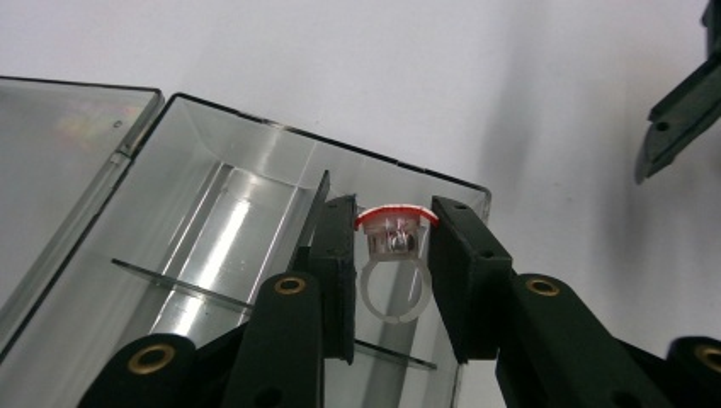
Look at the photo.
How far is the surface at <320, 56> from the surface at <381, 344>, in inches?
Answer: 6.1 in.
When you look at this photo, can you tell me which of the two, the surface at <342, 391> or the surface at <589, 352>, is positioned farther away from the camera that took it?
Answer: The surface at <342, 391>.
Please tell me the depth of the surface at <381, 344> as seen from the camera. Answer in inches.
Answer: 5.9 in.
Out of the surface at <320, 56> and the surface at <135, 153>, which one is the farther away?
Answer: The surface at <320, 56>.
